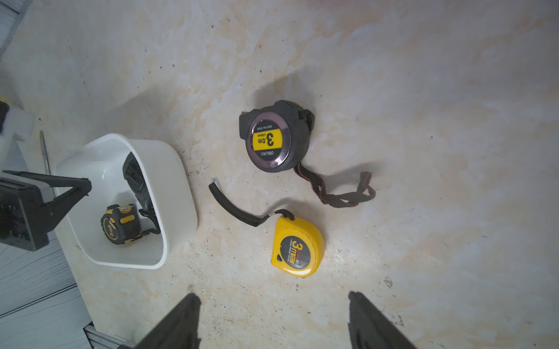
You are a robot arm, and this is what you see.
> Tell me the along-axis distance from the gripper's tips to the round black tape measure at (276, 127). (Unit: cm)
About 11.2 cm.
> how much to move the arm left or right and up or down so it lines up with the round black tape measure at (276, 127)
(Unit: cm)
Left by 0.1 cm, then up by 5.3 cm.
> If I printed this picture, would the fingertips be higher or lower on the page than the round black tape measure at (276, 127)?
Lower.
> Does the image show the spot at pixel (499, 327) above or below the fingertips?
Below.
